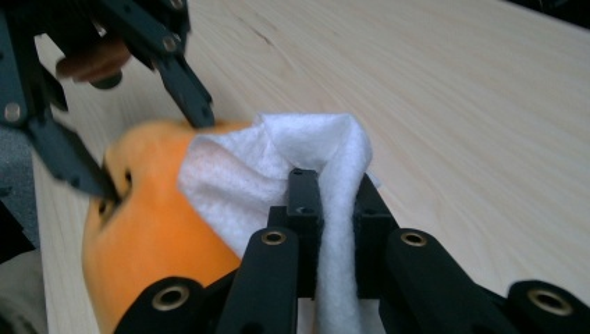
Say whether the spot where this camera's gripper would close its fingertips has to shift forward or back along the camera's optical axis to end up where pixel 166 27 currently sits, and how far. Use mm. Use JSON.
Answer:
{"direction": "forward", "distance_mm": 37}

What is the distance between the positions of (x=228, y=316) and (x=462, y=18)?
479 millimetres

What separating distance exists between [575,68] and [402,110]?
206 mm

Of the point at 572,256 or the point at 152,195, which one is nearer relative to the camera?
the point at 152,195

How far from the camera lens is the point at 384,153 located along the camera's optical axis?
250 mm

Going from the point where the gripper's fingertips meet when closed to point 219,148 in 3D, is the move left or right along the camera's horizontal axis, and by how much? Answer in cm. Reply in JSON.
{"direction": "left", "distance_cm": 3.6}

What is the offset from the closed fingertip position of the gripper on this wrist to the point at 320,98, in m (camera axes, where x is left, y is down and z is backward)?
(-0.017, -0.075, -0.187)

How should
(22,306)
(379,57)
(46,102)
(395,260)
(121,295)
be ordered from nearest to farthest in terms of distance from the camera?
(395,260), (121,295), (46,102), (22,306), (379,57)

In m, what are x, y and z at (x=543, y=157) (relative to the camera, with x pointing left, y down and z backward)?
(-0.200, -0.007, -0.242)

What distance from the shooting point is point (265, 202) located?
10.5cm

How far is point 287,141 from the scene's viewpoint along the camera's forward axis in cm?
11.4

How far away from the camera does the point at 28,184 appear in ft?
3.552

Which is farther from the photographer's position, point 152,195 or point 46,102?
point 46,102

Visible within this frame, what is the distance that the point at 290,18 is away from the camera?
41.3cm

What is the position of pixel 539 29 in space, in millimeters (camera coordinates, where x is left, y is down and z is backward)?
(-305, -171, -376)

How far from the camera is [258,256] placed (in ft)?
0.206

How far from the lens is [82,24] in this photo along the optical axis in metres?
0.165

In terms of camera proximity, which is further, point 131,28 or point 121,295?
point 131,28

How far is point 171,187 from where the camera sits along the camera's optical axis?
10.1 cm

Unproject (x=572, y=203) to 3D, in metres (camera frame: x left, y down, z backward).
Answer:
(-0.198, 0.026, -0.214)

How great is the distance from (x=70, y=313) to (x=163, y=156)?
143mm

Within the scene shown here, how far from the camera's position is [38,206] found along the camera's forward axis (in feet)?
0.741

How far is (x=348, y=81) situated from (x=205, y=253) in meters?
0.262

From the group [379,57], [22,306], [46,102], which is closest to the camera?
[46,102]

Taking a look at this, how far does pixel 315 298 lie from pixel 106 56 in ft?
0.620

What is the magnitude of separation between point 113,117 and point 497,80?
15.24 inches

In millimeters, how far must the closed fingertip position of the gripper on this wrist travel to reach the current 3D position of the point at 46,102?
124
